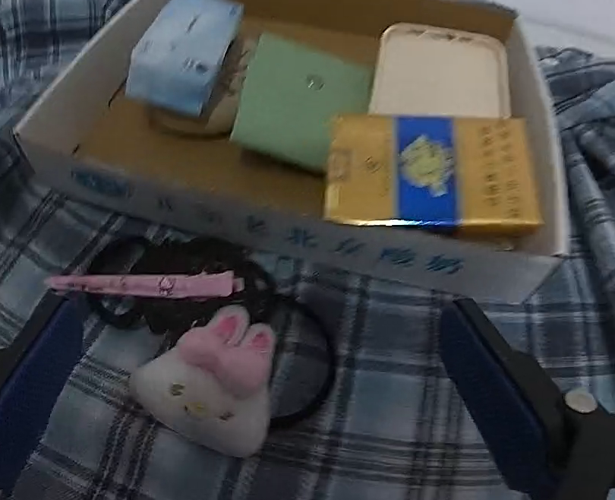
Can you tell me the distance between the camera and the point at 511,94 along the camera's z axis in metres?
0.245

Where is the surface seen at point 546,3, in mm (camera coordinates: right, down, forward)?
(242, -226, 367)

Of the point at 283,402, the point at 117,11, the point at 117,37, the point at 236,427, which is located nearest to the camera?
the point at 236,427

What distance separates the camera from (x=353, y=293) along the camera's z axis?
0.189m

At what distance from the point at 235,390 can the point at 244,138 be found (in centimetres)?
11.1

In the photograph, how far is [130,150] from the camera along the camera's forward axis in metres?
0.226

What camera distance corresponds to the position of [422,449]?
15.0 centimetres

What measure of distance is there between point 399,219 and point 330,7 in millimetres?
180

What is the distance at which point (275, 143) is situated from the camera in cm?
20.4

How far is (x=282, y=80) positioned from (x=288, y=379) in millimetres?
146

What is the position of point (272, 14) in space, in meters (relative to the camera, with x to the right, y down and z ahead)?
(-0.021, -0.158, 0.286)

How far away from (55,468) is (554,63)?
1.130 feet

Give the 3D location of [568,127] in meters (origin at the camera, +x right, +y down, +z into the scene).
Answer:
(0.153, -0.063, 0.233)

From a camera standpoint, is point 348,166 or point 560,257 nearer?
point 560,257

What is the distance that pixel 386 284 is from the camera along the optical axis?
192 millimetres

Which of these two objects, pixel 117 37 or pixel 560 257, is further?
pixel 117 37

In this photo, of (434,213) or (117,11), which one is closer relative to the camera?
(434,213)

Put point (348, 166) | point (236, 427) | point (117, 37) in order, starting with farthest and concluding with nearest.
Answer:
1. point (117, 37)
2. point (348, 166)
3. point (236, 427)

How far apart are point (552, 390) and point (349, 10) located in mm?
266

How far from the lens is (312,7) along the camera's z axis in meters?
0.278

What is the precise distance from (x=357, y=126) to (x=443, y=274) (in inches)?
2.72

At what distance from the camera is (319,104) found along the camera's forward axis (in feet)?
0.736

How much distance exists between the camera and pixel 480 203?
0.548ft
